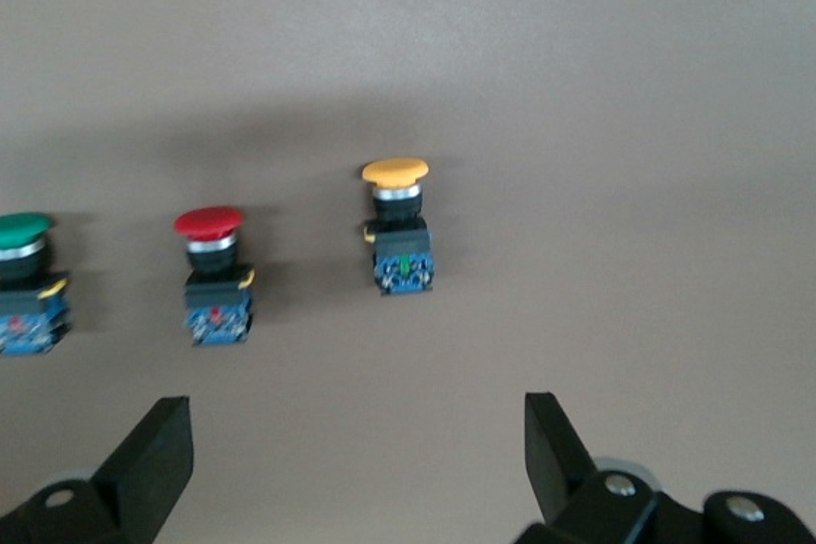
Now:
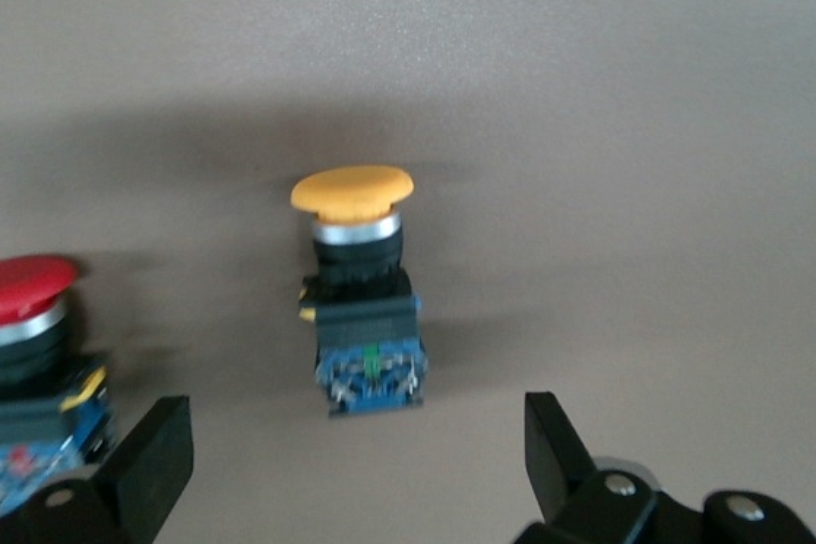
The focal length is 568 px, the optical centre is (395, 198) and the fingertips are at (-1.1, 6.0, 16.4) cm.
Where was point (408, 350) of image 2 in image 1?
[425, 259]
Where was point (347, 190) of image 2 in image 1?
[394, 171]
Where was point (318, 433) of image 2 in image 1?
[370, 311]
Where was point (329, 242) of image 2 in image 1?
[382, 198]
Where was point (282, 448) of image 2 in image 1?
[350, 319]
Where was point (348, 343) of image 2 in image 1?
[392, 254]
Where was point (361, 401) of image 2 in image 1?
[398, 287]
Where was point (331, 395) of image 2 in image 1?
[381, 284]
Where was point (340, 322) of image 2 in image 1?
[387, 242]
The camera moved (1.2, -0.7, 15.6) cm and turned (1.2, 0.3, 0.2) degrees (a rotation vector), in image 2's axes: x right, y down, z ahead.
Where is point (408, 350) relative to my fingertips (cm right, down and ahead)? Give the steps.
Match in image 1: (425, 259)
Lens distortion: small
Corrected for the turn = (425, 259) rotated by (-1.2, -0.3, -0.2) degrees = (422, 271)
Parallax in y = 271 − 350 = -79 px
Pixels from centre = 271 − 198 = 73 px
Depth = (focal length × move down − pixels from centre × move ahead) ÷ parallax = (568 × (-0.7) − 73 × 15.6) ÷ (-79) = (-397.6 − 1138.8) ÷ (-79) = -1536.4 ÷ (-79) = 19.4 cm
Right of the camera = (x − centre x) × depth ÷ focal length = (408 − 395) × 19.4 ÷ 568 = 0.4 cm
Down from the camera = (y − centre y) × depth ÷ focal length = (350 − 198) × 19.4 ÷ 568 = 5.2 cm
Offset = (right, down, depth) − fingertips = (0.4, 5.2, 19.4) − (-1.1, 6.0, 16.4) = (1.5, -0.8, 3.0) cm
Between the fingers? no
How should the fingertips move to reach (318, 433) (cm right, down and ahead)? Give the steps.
Match in image 1: (370, 311)
Lens distortion: small
Corrected for the turn = (370, 311) rotated by (-1.2, -0.3, -0.2) degrees = (367, 324)
Parallax in y = 324 − 433 = -109 px
Pixels from centre = 324 − 198 = 126 px
Depth = (focal length × move down − pixels from centre × move ahead) ÷ parallax = (568 × (-0.7) − 126 × 15.6) ÷ (-109) = (-397.6 − 1965.6) ÷ (-109) = -2363.2 ÷ (-109) = 21.7 cm
Right of the camera = (x − centre x) × depth ÷ focal length = (318 − 395) × 21.7 ÷ 568 = -2.9 cm
Down from the camera = (y − centre y) × depth ÷ focal length = (433 − 198) × 21.7 ÷ 568 = 9.0 cm
Offset = (right, down, depth) − fingertips = (-2.9, 9.0, 21.7) − (-1.1, 6.0, 16.4) = (-1.8, 3.0, 5.3) cm
Between the fingers? no
